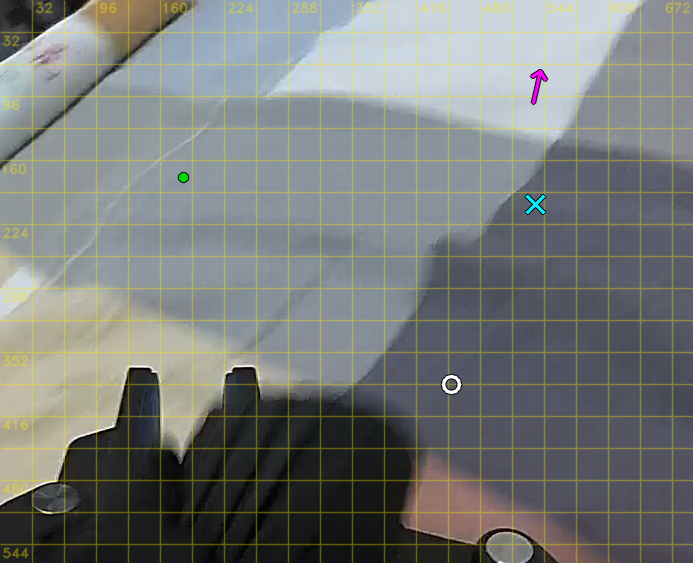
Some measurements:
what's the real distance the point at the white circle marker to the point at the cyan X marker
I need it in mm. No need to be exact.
81

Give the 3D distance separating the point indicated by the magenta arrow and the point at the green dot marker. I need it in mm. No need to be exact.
194

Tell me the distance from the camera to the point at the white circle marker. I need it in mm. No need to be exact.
181

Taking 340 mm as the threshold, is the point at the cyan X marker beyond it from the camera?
no

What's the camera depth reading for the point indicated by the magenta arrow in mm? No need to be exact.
275

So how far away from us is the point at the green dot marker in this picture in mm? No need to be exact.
303

